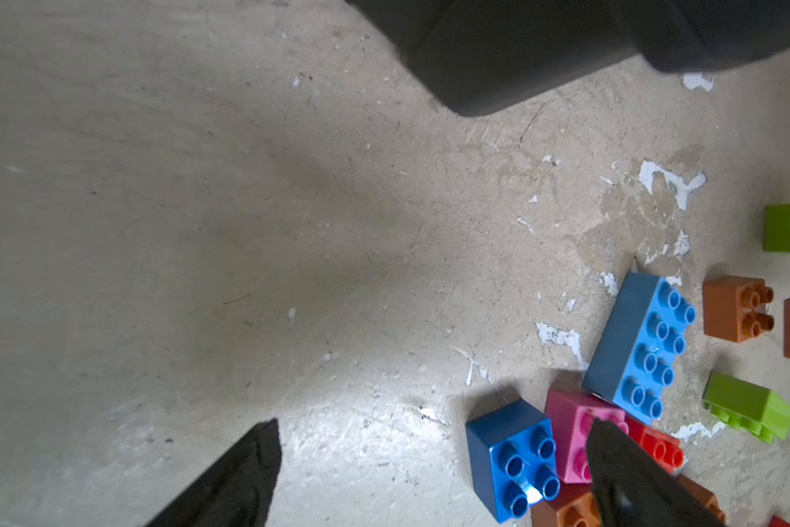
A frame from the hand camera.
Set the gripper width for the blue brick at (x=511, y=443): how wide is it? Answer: I'd say 3.6 cm.
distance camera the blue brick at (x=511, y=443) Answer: Roughly 14.4 cm.
